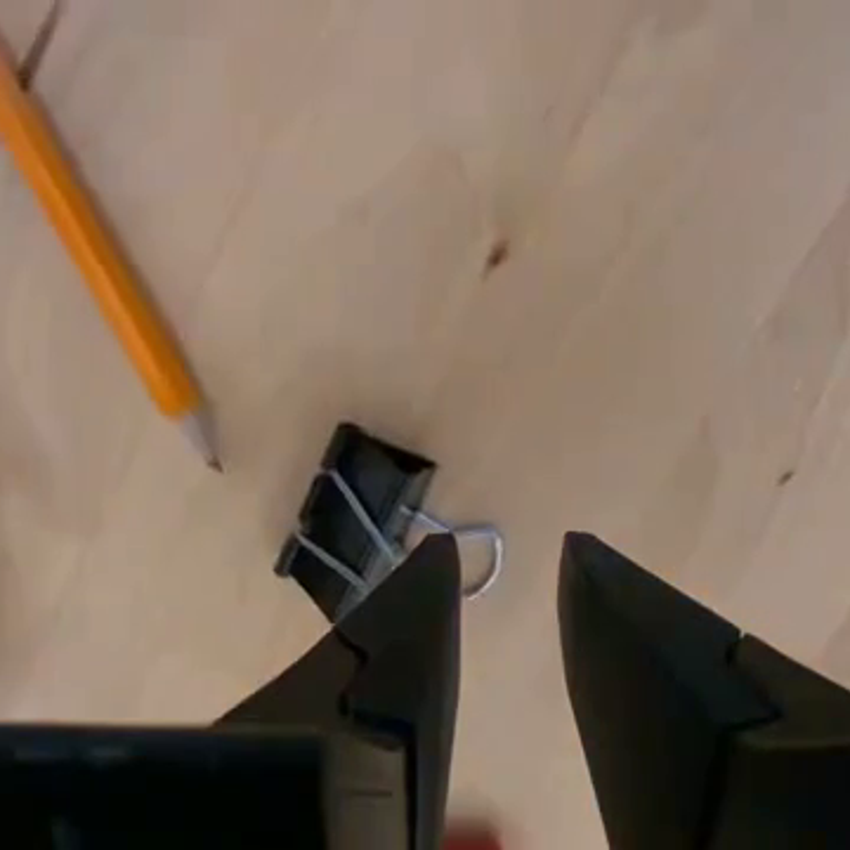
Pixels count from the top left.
If you cropped inward from the left edge of this photo, which would be cut off first, the small black clip at pixel (x=357, y=518) or the orange pencil at pixel (x=72, y=208)?
the orange pencil

To make the small black clip at pixel (x=357, y=518)'s bounding box enclose the orange pencil at pixel (x=72, y=208) as well, do you extend it on the right or left side?
left

